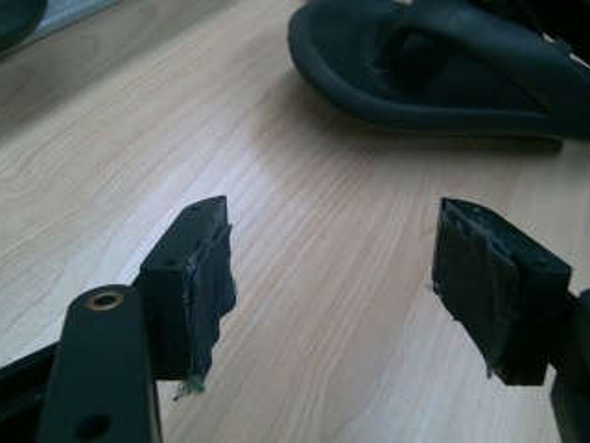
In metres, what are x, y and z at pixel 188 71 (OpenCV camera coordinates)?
(-0.064, -0.091, 0.240)

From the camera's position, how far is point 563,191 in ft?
1.012

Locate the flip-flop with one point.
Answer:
(458,63)

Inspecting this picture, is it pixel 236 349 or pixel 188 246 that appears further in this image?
pixel 236 349

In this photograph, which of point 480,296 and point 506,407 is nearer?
point 480,296

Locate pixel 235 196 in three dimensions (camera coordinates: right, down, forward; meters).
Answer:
(-0.031, -0.013, 0.209)

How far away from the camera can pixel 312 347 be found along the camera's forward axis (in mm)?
184

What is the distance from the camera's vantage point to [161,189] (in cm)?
19.7

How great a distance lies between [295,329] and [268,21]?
0.724ft

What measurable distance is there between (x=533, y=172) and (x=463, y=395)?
193 mm

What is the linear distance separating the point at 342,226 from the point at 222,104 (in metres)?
0.100

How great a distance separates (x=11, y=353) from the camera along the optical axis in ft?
0.478

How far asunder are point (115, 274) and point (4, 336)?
0.144ft

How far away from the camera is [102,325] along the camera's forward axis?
0.210 ft

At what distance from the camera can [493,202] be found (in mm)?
274

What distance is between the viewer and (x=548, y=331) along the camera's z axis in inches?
2.92

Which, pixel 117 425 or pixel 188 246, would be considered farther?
pixel 188 246

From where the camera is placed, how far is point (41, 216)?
0.172 metres
